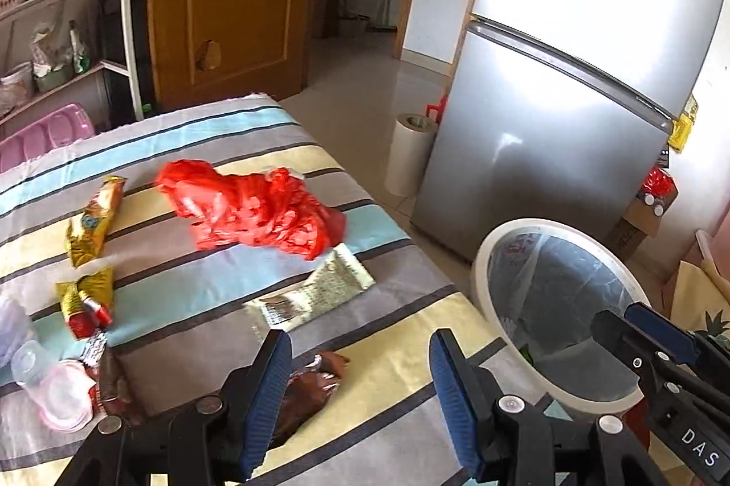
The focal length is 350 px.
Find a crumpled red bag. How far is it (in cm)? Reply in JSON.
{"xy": [252, 212], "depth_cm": 19.7}
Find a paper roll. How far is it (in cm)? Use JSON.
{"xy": [407, 155], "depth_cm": 102.7}
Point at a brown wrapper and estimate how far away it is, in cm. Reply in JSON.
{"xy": [309, 388], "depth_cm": 16.2}
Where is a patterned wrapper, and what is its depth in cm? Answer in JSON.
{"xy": [309, 297], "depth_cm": 19.9}
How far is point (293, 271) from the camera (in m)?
0.228
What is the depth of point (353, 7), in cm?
273.5
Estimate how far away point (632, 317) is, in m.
0.169
